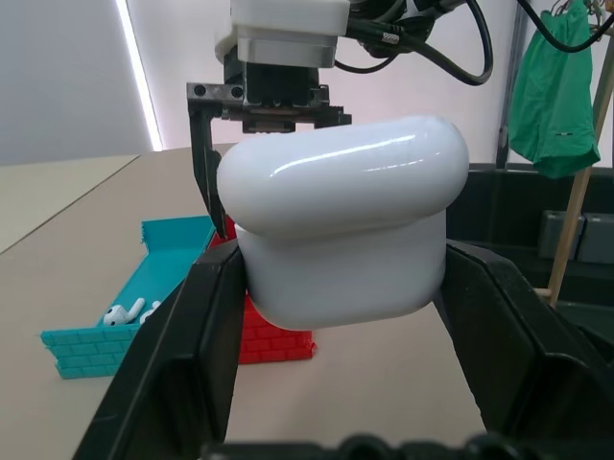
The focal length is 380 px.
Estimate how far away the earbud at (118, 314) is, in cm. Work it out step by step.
Real size: about 2.5 cm
Endpoints: (103, 319), (142, 308)
Size in the image = sqrt((142 - 103)^2 + (319 - 308)^2) = 41 px
Distance from the camera = focal length * real size / size in the image = 380 * 2.5 / 41 = 23.2 cm
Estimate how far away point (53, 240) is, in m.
0.39
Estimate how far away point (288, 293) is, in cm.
8.8
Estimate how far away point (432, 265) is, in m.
0.09
